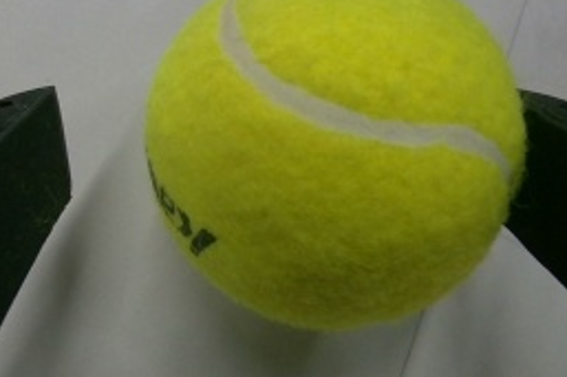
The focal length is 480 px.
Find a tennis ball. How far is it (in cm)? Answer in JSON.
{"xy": [334, 133], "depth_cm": 6.0}
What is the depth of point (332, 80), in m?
0.060
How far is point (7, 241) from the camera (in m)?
0.074
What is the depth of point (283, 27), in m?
0.064
